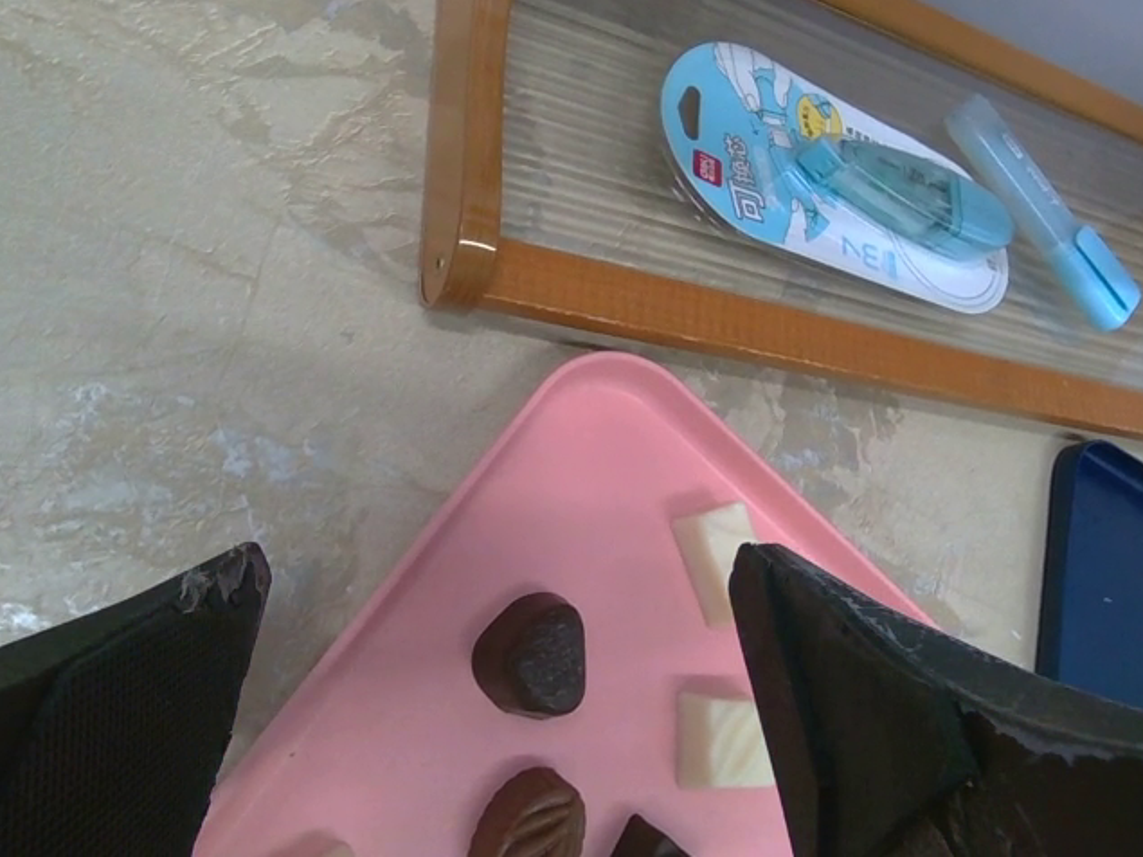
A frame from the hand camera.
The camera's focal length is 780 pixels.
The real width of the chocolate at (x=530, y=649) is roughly 2.9 cm.
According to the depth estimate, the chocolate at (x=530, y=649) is 19.8 cm from the camera.
